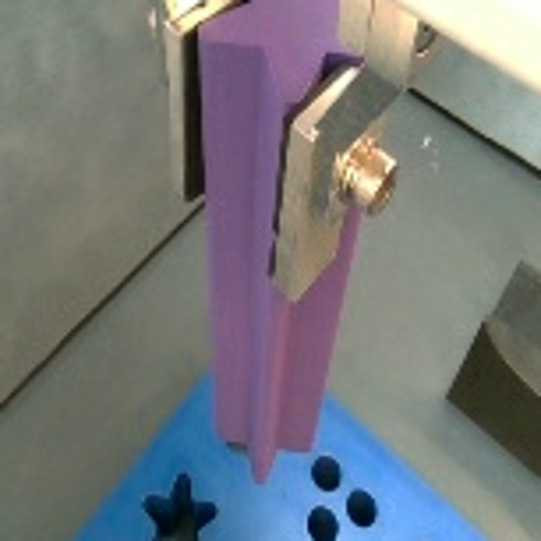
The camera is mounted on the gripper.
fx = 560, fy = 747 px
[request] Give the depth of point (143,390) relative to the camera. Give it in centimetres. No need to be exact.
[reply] 42 centimetres
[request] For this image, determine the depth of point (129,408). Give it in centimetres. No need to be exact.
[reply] 41 centimetres
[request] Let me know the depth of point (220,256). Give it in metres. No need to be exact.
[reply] 0.17 metres
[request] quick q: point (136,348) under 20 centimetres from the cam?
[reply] no
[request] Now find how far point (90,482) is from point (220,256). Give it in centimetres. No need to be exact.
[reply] 27 centimetres
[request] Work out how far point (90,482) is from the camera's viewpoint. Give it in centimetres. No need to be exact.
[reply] 38 centimetres
